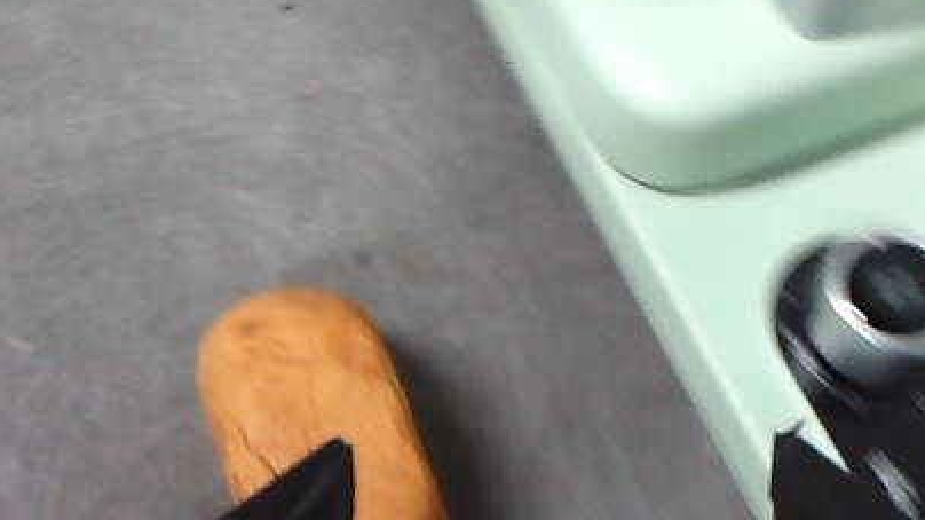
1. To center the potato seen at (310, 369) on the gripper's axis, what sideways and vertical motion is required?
63 millimeters to the left, then 54 millimeters down
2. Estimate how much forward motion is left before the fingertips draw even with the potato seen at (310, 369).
121 millimeters
